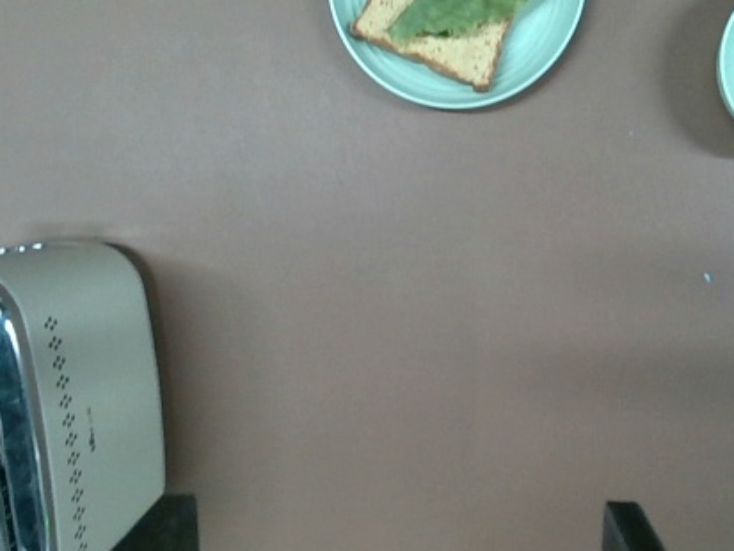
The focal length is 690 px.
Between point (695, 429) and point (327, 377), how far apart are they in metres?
0.32

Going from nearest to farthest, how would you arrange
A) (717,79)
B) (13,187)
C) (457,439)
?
1. (717,79)
2. (457,439)
3. (13,187)

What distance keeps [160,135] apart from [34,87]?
0.12 metres

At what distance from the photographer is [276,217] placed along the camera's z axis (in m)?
0.59

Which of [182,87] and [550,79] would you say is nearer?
[550,79]

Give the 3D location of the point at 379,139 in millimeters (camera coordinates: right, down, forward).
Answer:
(11, -112, 569)

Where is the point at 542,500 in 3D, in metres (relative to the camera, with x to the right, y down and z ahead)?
(0.152, 0.195, 0.582)

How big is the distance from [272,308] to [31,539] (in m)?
0.24

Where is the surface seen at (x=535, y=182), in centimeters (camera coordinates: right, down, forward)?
(13.8, -7.6, 55.0)

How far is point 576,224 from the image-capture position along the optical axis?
21.62 inches

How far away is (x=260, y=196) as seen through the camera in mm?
592

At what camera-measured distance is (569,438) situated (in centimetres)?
57.1

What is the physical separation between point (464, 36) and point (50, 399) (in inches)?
15.18

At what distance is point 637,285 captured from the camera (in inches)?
21.50

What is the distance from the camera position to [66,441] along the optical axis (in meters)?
0.48

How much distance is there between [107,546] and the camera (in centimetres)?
52.9

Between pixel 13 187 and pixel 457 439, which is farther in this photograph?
pixel 13 187

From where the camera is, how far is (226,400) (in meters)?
0.62

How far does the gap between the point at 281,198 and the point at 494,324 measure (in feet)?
0.68

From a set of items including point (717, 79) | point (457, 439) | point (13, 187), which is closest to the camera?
point (717, 79)

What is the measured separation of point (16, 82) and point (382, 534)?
0.50 metres

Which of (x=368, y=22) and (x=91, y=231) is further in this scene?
(x=91, y=231)

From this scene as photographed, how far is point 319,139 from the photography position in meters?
0.58
